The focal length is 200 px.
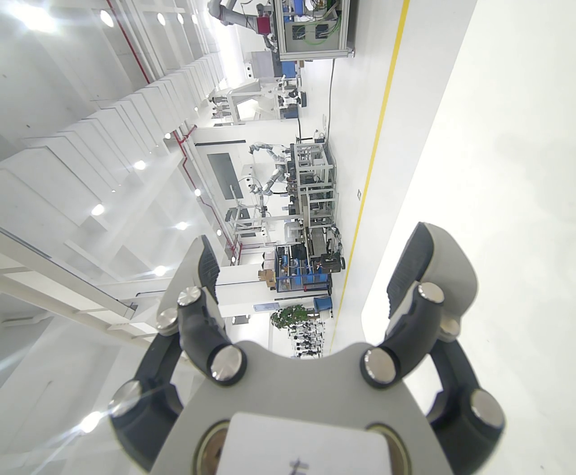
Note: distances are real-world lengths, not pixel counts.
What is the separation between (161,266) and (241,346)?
6368 millimetres

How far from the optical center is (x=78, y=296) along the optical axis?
3346mm

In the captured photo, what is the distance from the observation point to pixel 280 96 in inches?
239.56

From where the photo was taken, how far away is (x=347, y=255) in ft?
12.351

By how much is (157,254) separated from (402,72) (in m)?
5.969

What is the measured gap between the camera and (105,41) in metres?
3.642

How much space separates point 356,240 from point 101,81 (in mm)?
5307

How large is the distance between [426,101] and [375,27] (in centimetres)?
118.1

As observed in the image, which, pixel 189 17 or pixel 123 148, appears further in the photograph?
pixel 189 17

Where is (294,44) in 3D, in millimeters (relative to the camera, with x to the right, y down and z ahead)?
(-129, -2132, 2399)

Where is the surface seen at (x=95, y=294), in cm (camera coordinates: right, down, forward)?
(-369.9, 127.2, 352.5)

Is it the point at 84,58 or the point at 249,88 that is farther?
the point at 249,88

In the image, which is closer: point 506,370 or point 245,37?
point 506,370

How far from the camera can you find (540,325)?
0.191m

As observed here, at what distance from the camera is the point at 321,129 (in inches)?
187.88

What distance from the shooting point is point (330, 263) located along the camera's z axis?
4.204 m

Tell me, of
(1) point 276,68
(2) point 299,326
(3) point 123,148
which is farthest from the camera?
(2) point 299,326

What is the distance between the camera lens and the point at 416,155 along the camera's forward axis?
1.443 meters

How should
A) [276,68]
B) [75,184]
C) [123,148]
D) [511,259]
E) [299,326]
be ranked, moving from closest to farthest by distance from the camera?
[511,259] → [75,184] → [123,148] → [276,68] → [299,326]

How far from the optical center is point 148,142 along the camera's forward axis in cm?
370.3

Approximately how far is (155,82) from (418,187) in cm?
575.7

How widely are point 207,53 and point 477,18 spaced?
25.683 feet

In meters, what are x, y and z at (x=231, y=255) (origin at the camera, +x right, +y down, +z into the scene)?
(-2.705, 1.214, 7.332)
